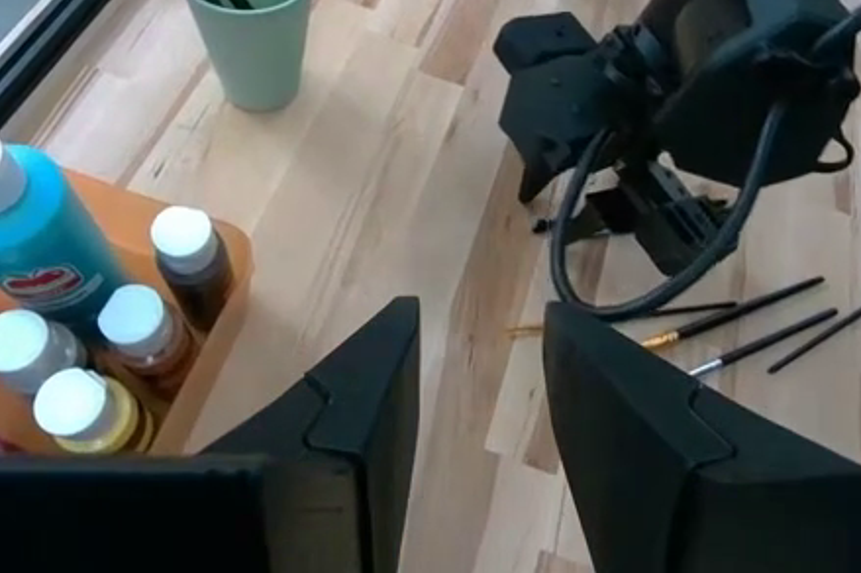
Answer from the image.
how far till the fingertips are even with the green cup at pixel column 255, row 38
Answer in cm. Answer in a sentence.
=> The fingertips would draw level with the green cup at pixel column 255, row 38 after a forward move of 29.6 cm.
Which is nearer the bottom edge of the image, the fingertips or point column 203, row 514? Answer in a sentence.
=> Point column 203, row 514 is nearer the bottom of the image than the fingertips.
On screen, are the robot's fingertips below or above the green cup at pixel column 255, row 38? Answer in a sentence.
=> In the photo, the robot's fingertips are below the green cup at pixel column 255, row 38.
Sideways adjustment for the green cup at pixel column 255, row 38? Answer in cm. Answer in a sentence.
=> The arm's lateral step to align the jaws with the green cup at pixel column 255, row 38 is 11.3 cm to the left.
